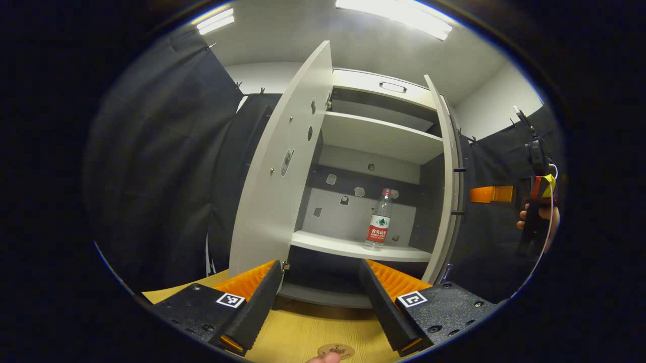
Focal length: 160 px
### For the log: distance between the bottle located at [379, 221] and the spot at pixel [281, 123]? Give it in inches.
16.2

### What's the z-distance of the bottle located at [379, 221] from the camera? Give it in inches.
18.1

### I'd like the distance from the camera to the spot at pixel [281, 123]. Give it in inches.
8.1

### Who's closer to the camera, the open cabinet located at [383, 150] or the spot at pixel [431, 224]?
spot at pixel [431, 224]

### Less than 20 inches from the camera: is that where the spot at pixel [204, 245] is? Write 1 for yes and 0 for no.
0

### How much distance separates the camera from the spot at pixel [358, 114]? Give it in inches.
24.8

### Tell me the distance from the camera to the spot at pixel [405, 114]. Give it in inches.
21.2

